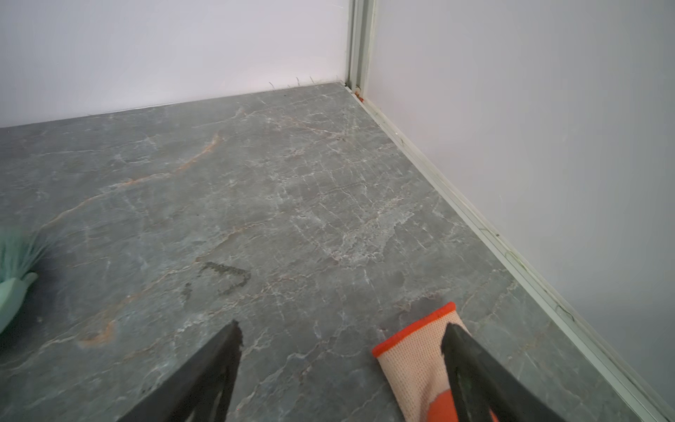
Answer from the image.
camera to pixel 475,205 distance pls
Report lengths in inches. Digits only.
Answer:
12.2
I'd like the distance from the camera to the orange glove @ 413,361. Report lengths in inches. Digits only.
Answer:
6.0
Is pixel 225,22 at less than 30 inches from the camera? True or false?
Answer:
True
